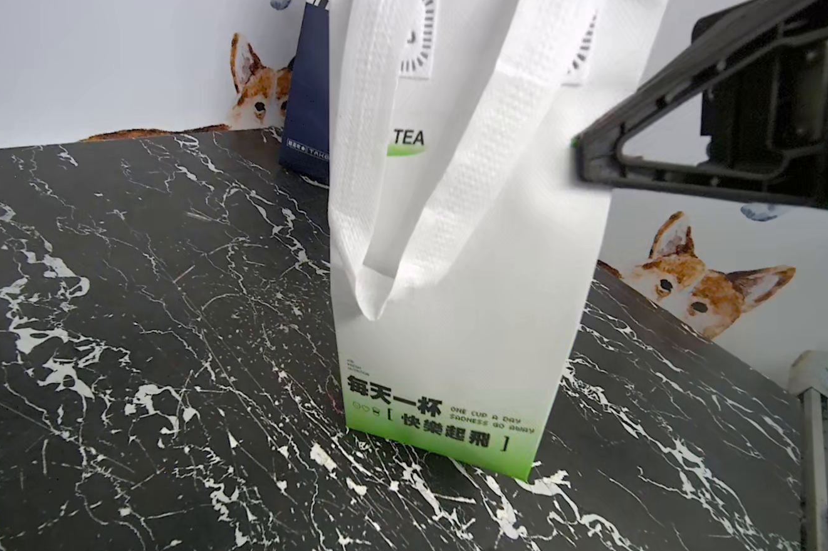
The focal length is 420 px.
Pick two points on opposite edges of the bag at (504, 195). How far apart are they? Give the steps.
True size ≈ 11.1 cm
Edges: (329, 144), (605, 225)
Size in the image = √((605 - 329)² + (225 - 144)²) = 288 px
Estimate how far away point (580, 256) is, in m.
0.167
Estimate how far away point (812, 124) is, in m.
0.131
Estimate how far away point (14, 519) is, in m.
0.200
